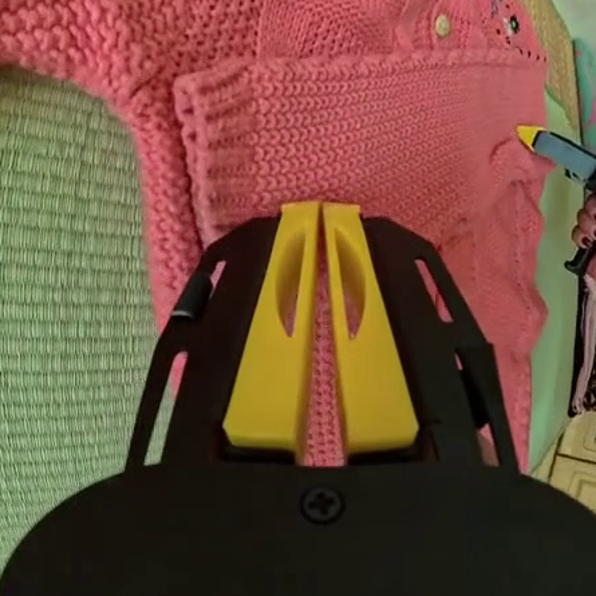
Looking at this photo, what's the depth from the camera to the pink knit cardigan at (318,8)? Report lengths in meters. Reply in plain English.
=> Around 0.149 m.
